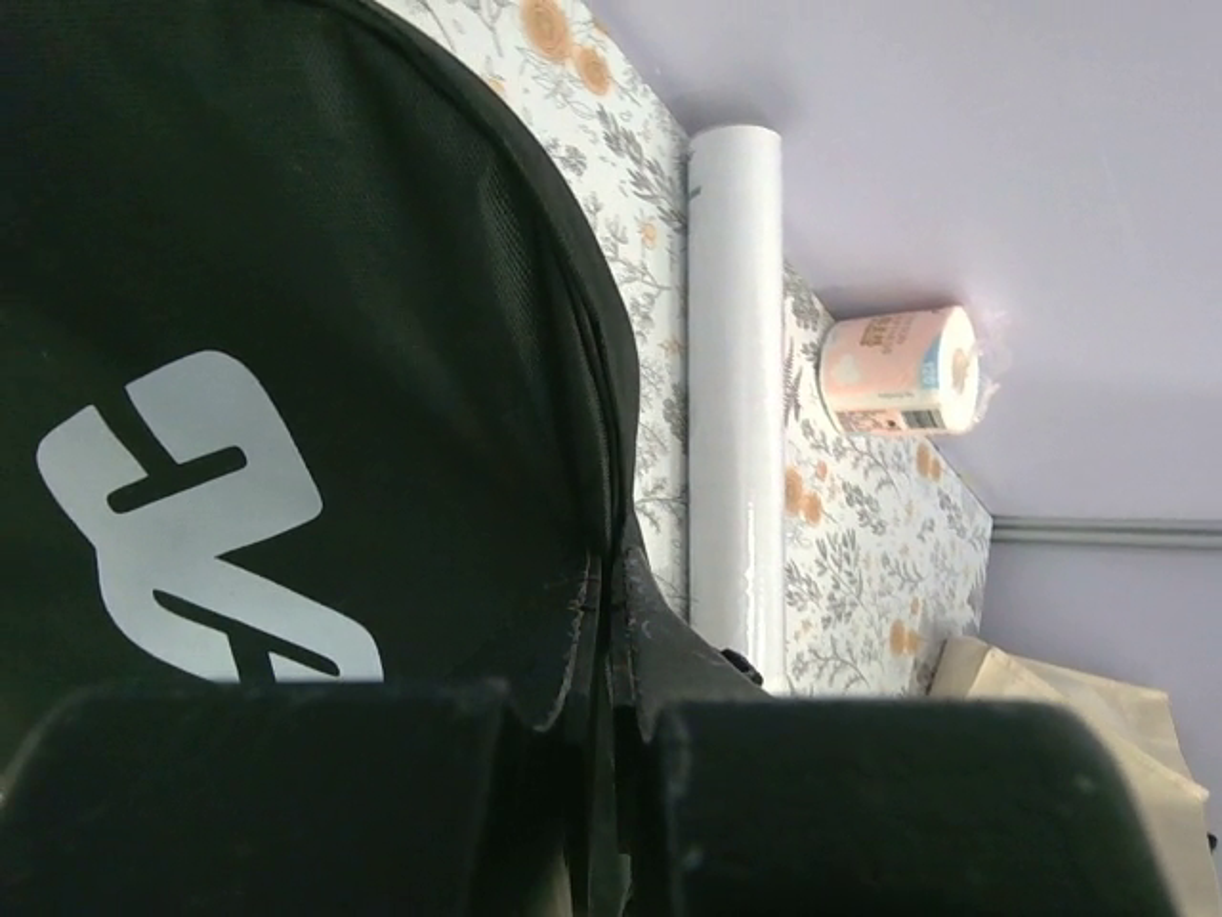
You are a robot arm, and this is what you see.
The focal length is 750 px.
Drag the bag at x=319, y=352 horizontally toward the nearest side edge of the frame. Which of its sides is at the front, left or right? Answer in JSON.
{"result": "left"}
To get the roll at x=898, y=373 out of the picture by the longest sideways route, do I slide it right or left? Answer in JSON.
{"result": "left"}
